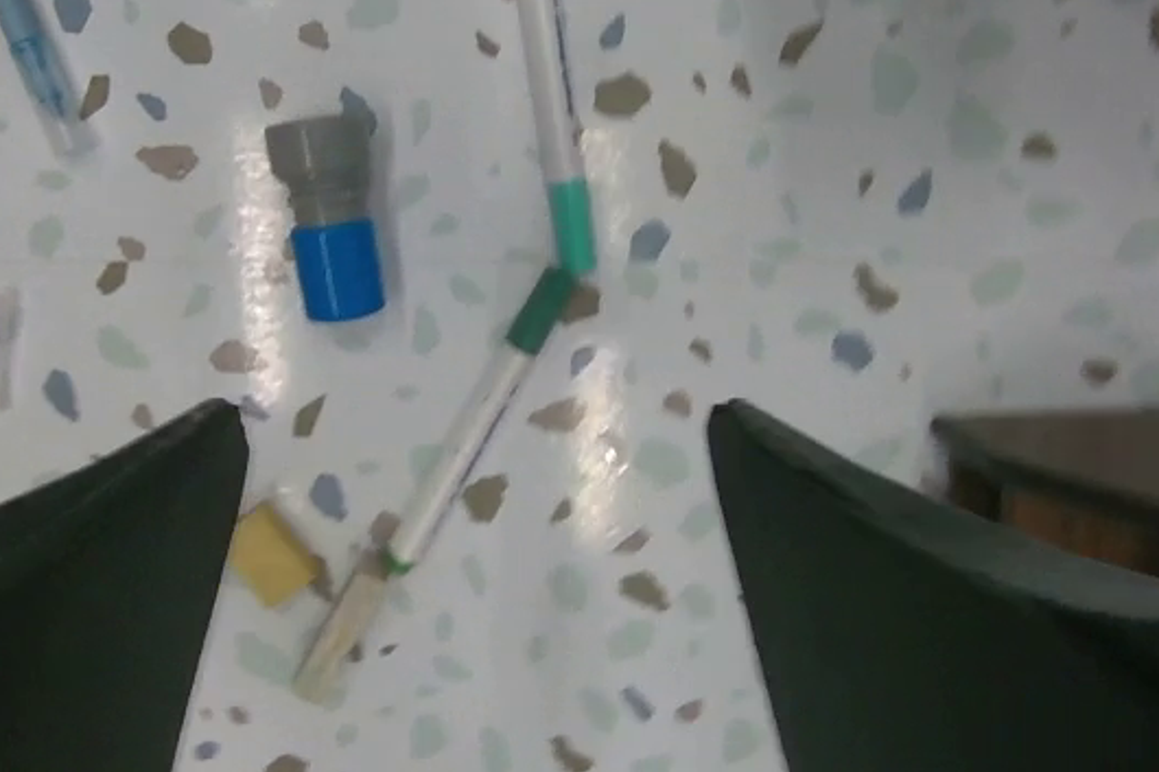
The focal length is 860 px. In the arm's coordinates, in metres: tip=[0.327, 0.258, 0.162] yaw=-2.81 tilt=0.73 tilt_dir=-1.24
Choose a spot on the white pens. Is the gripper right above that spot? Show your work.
White pens: at (543, 75)
Where the gripper would land: (480, 304)
Gap right in the image ≈ 0.021 m
Gap up in the image ≈ 0.076 m
Image right, in the arm's axes = (cos(yaw), sin(yaw)) = (cos(-2.81), sin(-2.81)) = (-0.946, -0.326)
Image up, in the arm's axes = (-sin(yaw), cos(yaw)) = (0.326, -0.946)
Move = gap right * image right + gap up * image up = 0.021 * (-0.946, -0.326) + 0.076 * (0.326, -0.946) = (0.005, -0.079) m
Target = tip + move = (0.327, 0.258) + (0.005, -0.079) = (0.332, 0.179) m
Length of the move = sqrt(0.005^2 + (-0.079)^2) = 0.079 m
Lined up (within 0.02 m)? 0.079 >= 0.02, so no
